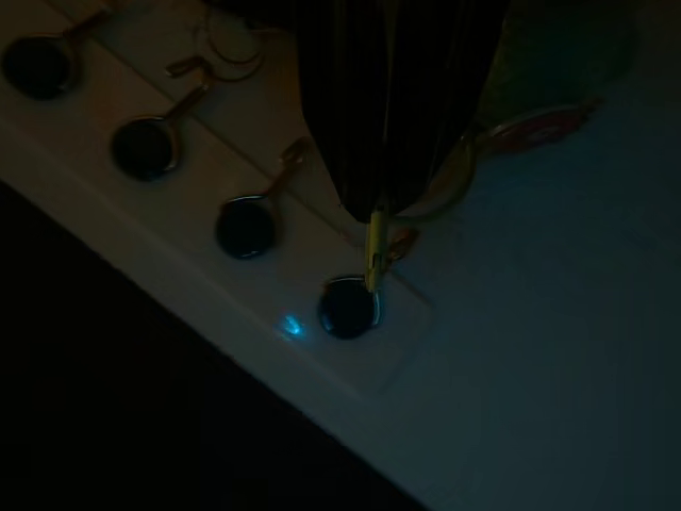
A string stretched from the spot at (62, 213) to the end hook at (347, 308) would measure 4.2 inches.
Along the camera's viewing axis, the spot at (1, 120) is 5.8 inches out.
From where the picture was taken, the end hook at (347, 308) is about 5.8 inches away.
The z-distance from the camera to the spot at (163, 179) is 5.8 inches.
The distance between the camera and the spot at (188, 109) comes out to 5.8 inches.
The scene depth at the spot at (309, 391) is 6.0 inches.
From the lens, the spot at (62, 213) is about 5.8 inches away.
